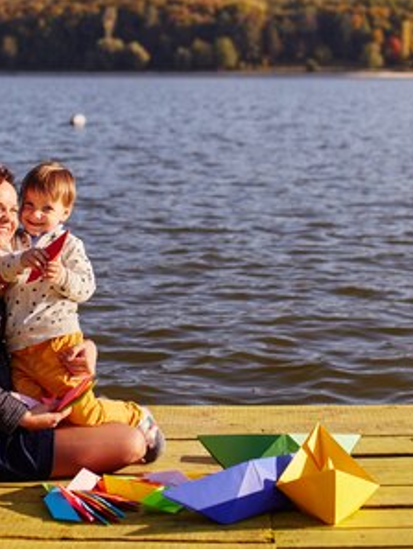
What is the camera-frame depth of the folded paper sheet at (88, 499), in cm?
445.7
